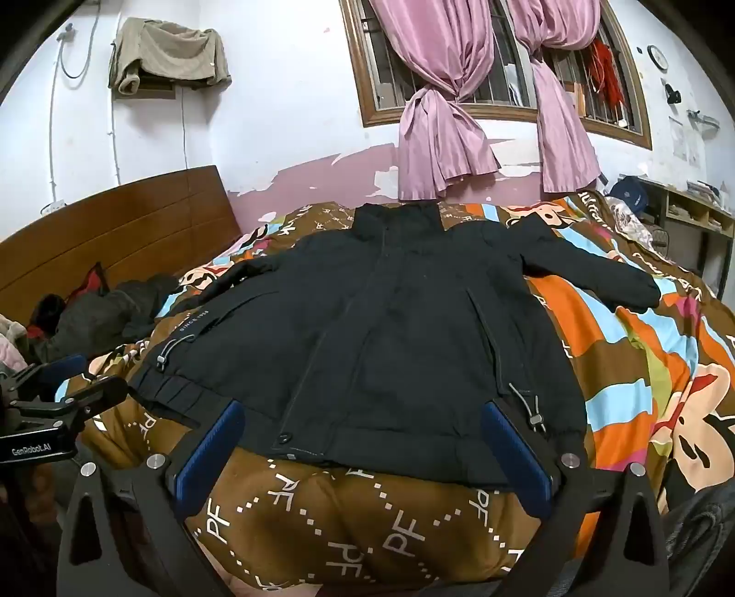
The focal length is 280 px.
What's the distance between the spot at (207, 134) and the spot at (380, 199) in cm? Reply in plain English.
It's about 111.8 cm.

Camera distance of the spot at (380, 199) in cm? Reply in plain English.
Depth: 133.2 cm.

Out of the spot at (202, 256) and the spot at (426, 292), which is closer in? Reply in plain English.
It looks like the spot at (426, 292) is nearer.

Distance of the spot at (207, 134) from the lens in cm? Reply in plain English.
I'd say 121.8 cm.

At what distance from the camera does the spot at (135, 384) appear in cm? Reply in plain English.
Around 23.0 cm.

